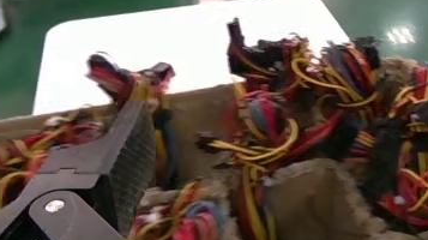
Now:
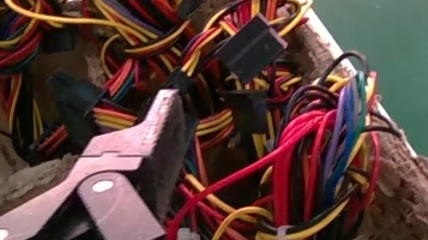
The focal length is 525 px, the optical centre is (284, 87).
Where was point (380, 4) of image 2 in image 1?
hidden
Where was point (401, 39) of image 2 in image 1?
out of view
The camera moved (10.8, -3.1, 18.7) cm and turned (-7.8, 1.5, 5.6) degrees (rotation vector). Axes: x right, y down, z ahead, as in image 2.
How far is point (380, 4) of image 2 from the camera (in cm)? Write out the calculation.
In image 1: hidden, so can't triangulate
Depth: about 182.9 cm
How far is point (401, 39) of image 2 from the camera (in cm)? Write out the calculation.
In image 1: out of view, so can't triangulate
Depth: about 168.6 cm
